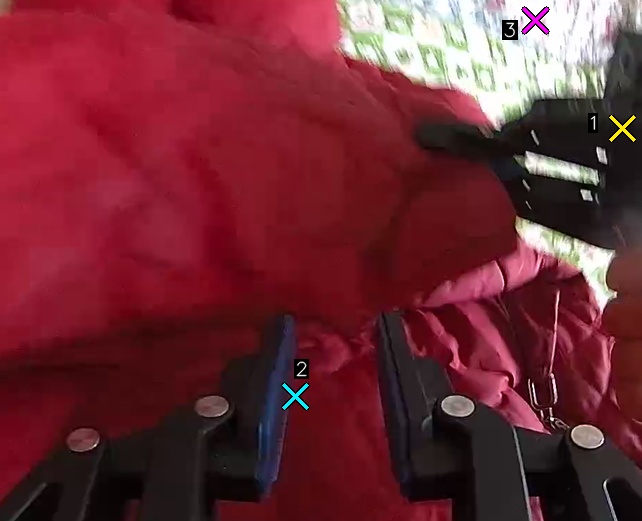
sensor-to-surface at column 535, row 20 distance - 51cm
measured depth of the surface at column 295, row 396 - 17cm
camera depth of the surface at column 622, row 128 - 14cm
